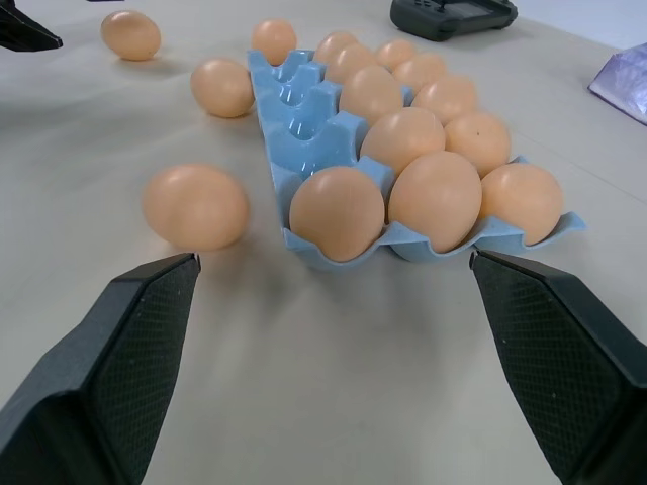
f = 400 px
Q: Along the viewing direction, how far away is point (453, 141)?
A: Roughly 0.215 meters from the viewpoint.
Q: Camera distance of point (504, 326)?
A: That's 0.088 meters.
Q: Along the viewing direction, how far away is point (549, 344)?
A: 0.071 meters or so.
Q: Is point (330, 213) more in the foreground than point (95, 337)? (Y/N)
A: N
Q: How far is point (385, 389) from me, looking through this camera?
A: Somewhere near 0.141 meters.
Q: Need depth of point (418, 373) from the camera.
A: Looks like 0.147 meters.
